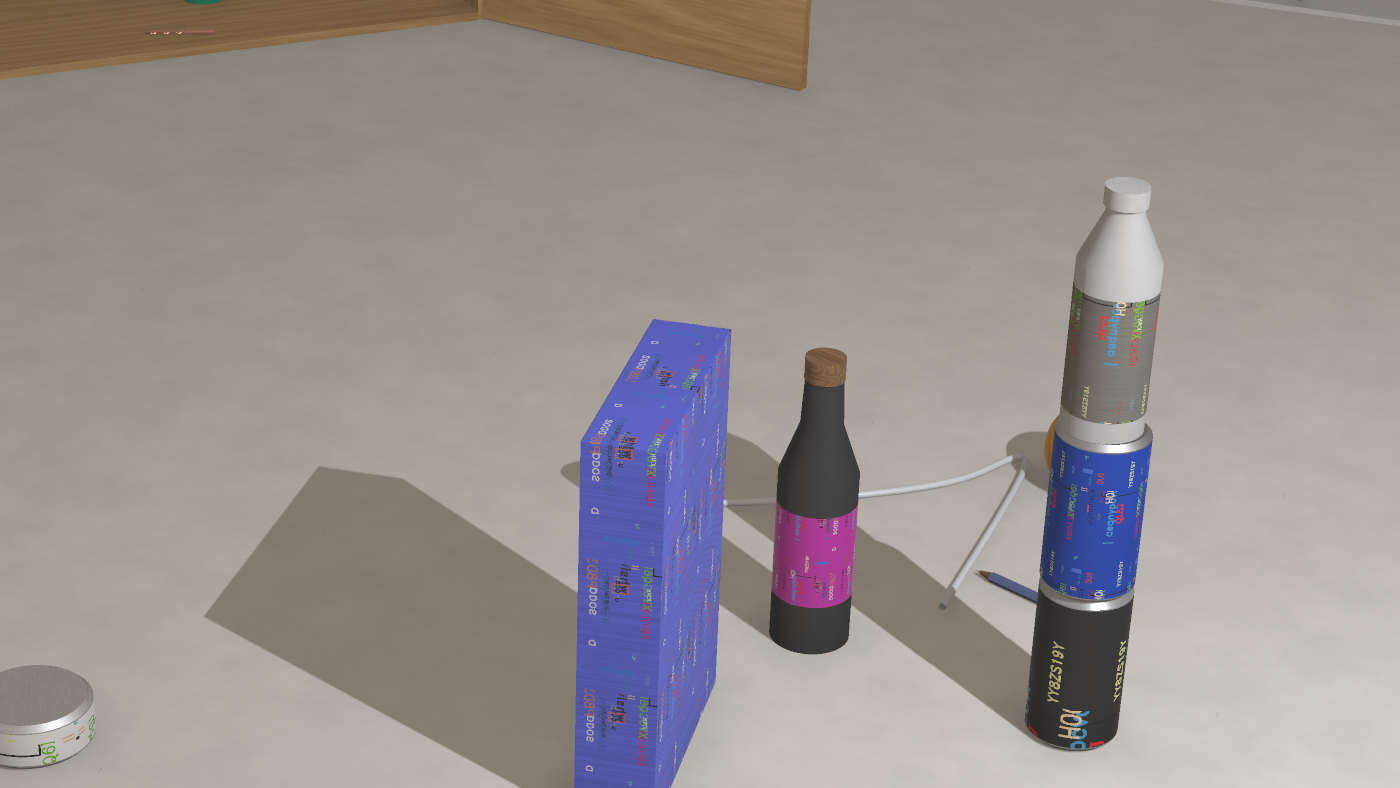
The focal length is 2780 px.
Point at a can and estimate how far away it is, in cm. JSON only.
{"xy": [1094, 516], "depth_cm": 186.8}
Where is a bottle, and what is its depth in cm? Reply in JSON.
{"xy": [1113, 320], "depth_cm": 180.9}
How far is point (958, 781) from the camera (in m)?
1.919
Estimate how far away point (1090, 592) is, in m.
1.894
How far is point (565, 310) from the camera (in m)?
2.586
